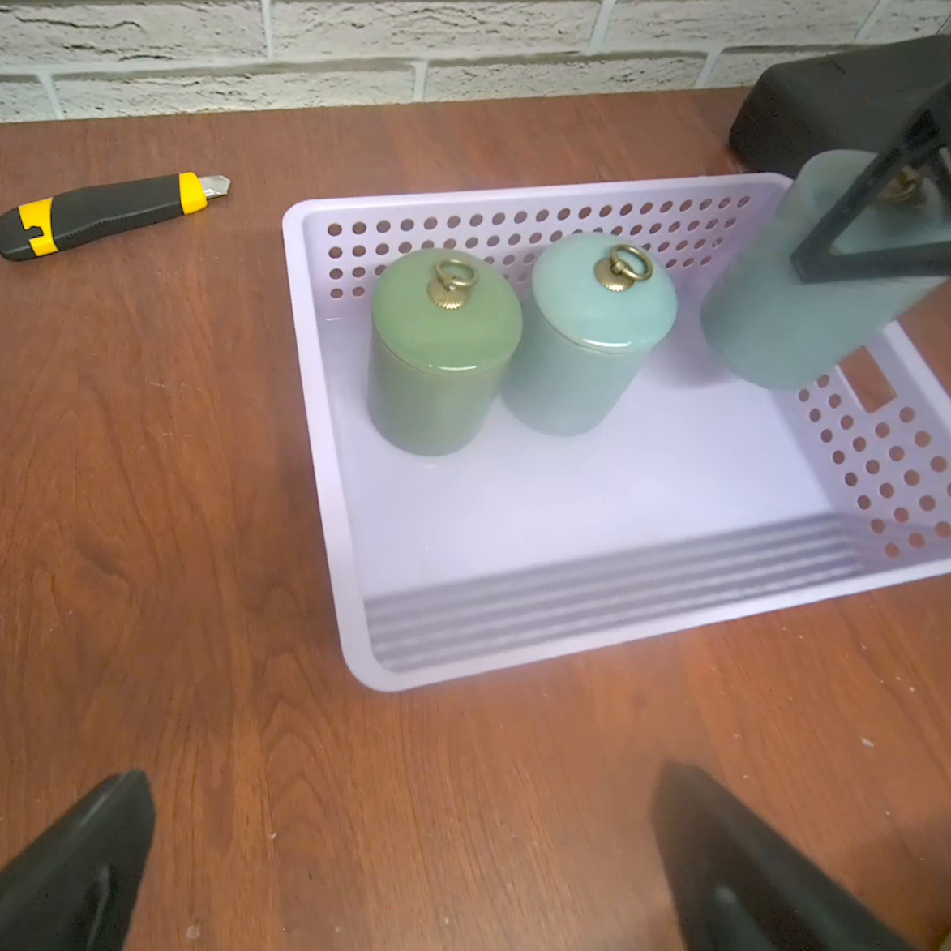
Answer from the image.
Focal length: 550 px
1. Let me know the depth of the green canister @ (443, 304). Measure in mm. Digits only.
274
2. In this picture, how far from the camera is the basket @ (756, 499)? Measure in mm. Digits only.
350
3. narrower than 30 millimeters, the green canister @ (443, 304)? Write 1 for yes and 0 for no.
0
